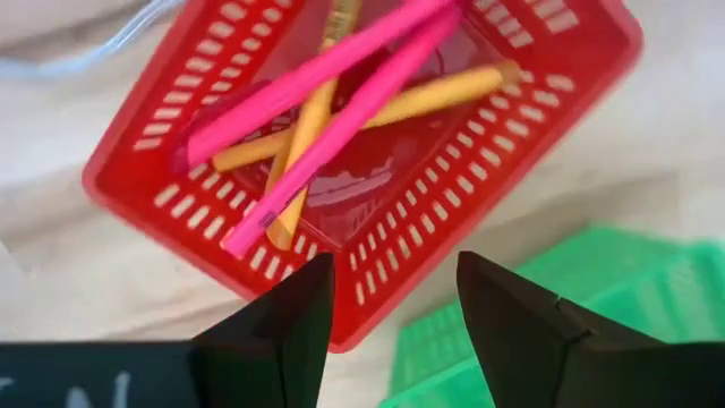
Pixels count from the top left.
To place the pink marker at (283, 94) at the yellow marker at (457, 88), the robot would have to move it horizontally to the right in the image.
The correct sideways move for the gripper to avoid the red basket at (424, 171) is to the left.
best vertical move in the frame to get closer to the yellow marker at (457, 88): up
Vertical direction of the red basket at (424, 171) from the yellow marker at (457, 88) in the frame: down
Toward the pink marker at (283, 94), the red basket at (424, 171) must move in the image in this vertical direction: up.
